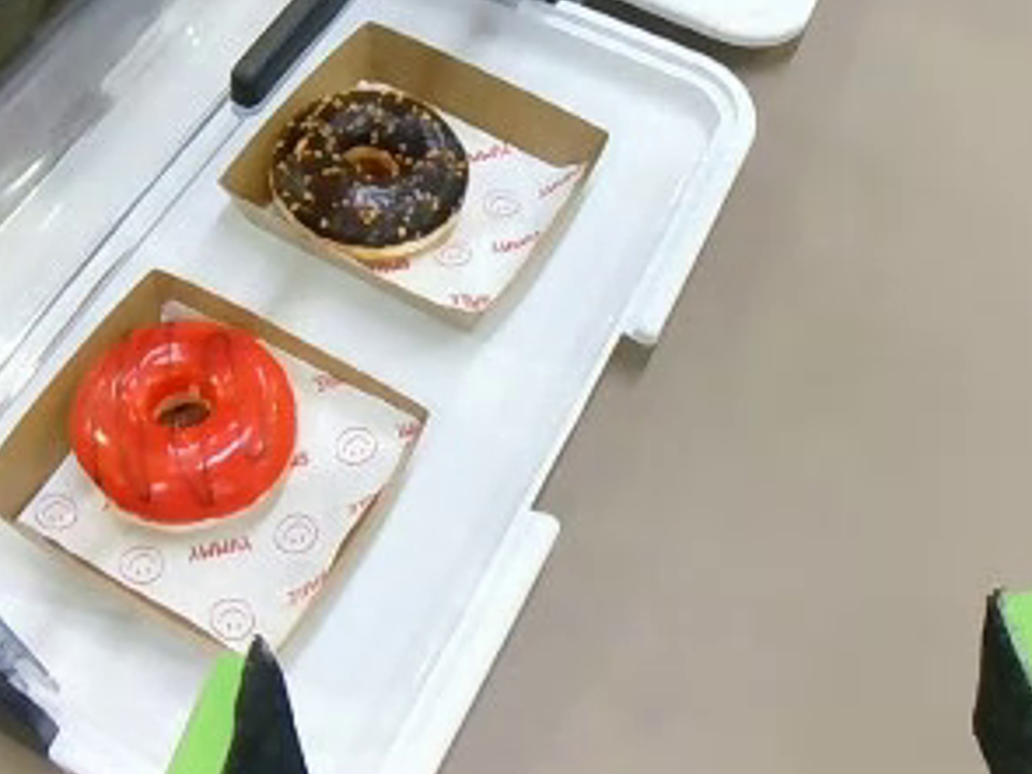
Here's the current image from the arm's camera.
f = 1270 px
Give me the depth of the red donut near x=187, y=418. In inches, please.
roughly 19.9 in
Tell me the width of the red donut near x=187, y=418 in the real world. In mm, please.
roughly 89 mm
